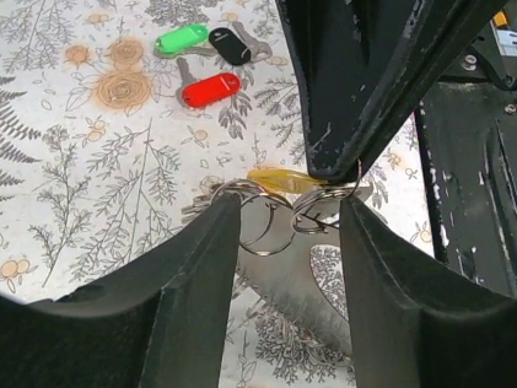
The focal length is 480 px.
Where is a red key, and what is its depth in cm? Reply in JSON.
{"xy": [202, 93], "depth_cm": 37.2}
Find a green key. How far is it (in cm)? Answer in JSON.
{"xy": [168, 44], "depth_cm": 39.9}
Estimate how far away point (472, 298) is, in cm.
7.2
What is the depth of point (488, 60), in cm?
41.6
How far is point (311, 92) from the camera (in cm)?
14.0
